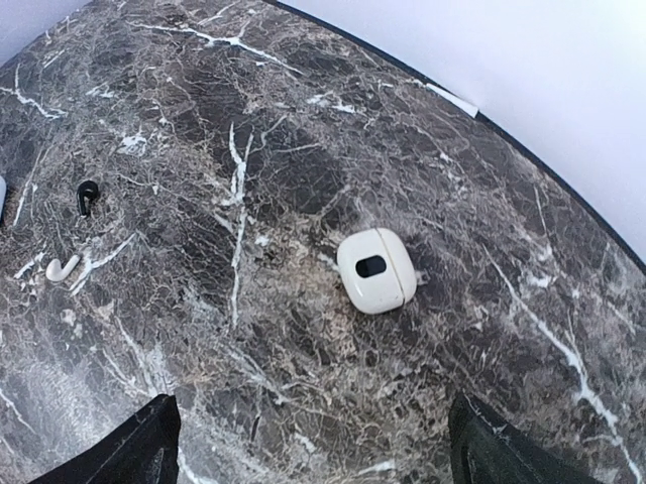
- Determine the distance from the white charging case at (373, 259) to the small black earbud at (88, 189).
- 232 mm
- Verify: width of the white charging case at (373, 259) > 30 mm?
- yes
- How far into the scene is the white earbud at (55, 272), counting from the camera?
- 216 mm
